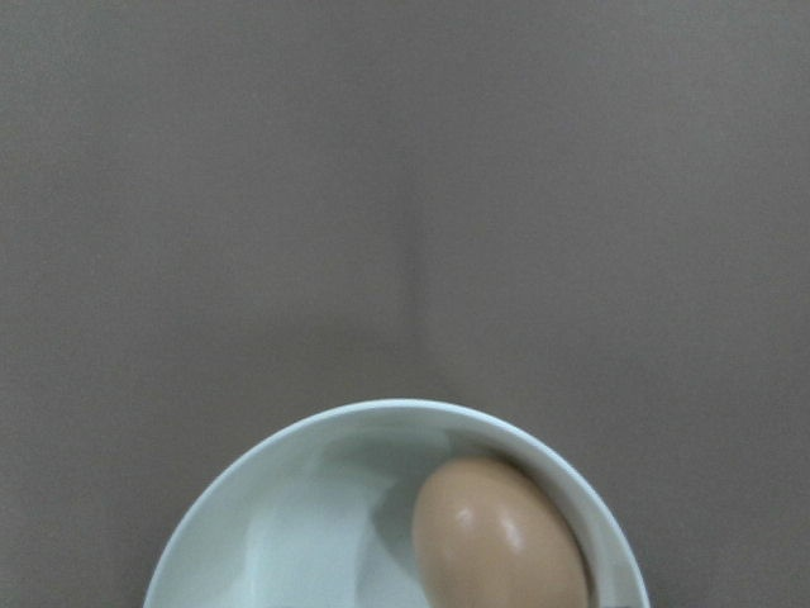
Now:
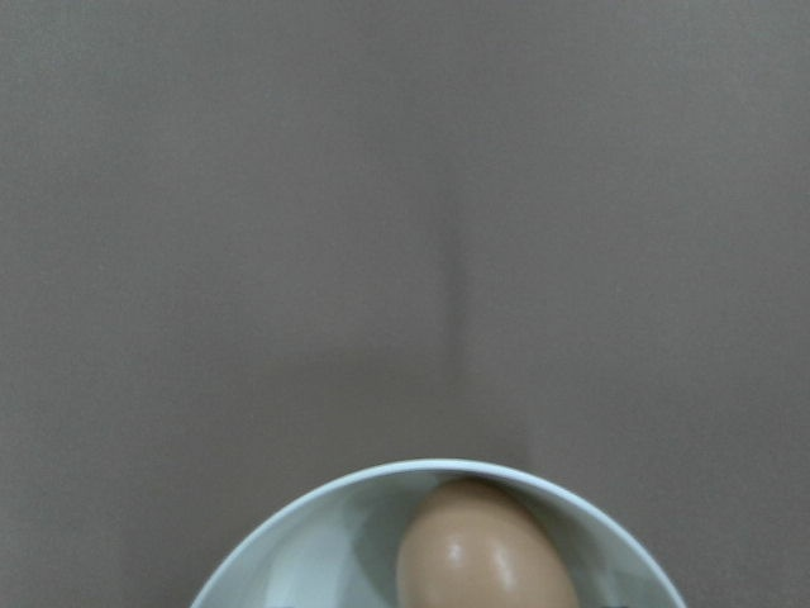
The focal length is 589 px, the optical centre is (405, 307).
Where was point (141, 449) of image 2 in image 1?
[131, 412]
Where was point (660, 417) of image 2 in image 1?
[613, 377]
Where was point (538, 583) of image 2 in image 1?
[497, 519]
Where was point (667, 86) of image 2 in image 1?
[618, 74]
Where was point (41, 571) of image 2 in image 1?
[37, 528]
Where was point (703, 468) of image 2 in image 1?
[653, 423]
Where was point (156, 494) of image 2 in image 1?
[146, 454]
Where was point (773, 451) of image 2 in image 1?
[718, 408]
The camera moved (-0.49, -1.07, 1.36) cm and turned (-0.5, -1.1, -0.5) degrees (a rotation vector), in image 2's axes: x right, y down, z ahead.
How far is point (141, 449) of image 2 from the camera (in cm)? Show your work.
Same point in image 1: (131, 412)
Lens distortion: small
Corrected for the turn = (131, 412) rotated by (0.5, 1.1, 0.5) degrees = (144, 403)
Shift in y = 403 − 449 = -46 px
Pixels from centre = 403 − 307 = 96 px
Depth = (focal length × move down − pixels from centre × move ahead) / shift = (589 × (-1.07) − 96 × 1.36) / (-46) = (-630.23 − 130.56) / (-46) = -760.79 / (-46) = 16.5 cm
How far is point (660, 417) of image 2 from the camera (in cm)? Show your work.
Same point in image 1: (613, 377)
Lens distortion: small
Corrected for the turn = (613, 377) rotated by (0.5, 1.1, 0.5) degrees = (625, 374)
Shift in y = 374 − 417 = -43 px
Pixels from centre = 374 − 307 = 67 px
Depth = (focal length × move down − pixels from centre × move ahead) / shift = (589 × (-1.07) − 67 × 1.36) / (-43) = (-630.23 − 91.12) / (-43) = -721.35 / (-43) = 16.8 cm
